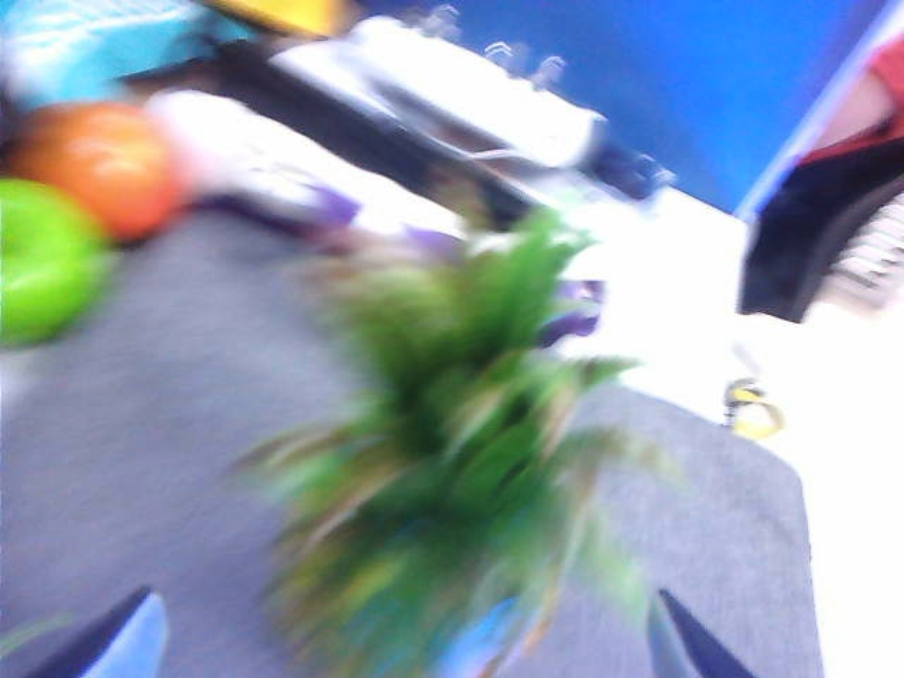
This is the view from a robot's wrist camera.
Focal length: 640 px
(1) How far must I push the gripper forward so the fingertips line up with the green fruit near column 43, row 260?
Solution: 21.4cm.
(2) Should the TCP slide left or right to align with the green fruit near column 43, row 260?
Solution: Left.
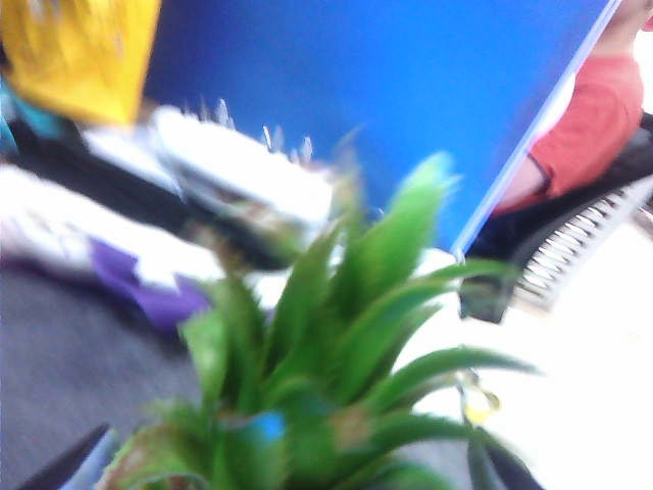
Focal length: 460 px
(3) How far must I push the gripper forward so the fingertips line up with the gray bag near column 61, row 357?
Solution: 13.3cm.
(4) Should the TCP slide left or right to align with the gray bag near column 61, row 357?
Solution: Left.
